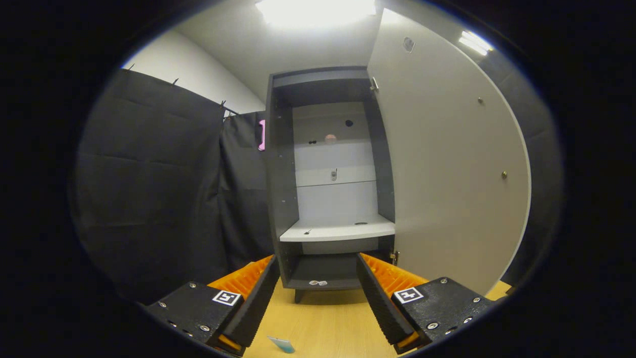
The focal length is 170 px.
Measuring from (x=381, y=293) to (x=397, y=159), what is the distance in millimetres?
363

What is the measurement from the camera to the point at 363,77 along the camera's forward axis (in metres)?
0.455

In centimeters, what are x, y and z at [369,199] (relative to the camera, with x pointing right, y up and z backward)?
(21.9, -9.8, -67.9)

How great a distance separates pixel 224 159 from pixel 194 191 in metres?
0.346

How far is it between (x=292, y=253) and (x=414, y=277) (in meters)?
0.520

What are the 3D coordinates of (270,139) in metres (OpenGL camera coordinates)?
(-0.138, 0.131, -0.453)

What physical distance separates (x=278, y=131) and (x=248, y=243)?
82.3 centimetres

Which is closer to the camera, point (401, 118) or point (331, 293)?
point (401, 118)

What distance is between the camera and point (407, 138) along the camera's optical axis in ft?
1.011

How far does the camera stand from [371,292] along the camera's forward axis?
0.288 ft

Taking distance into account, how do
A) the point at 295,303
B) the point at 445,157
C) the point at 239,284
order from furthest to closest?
1. the point at 295,303
2. the point at 445,157
3. the point at 239,284

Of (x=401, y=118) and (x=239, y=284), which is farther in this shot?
(x=401, y=118)

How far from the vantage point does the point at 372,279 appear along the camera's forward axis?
91mm

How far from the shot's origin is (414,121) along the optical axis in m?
0.264

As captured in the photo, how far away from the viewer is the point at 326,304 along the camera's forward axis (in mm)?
418

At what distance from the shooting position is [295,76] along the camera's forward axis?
0.484 m

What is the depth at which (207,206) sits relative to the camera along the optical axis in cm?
86.8
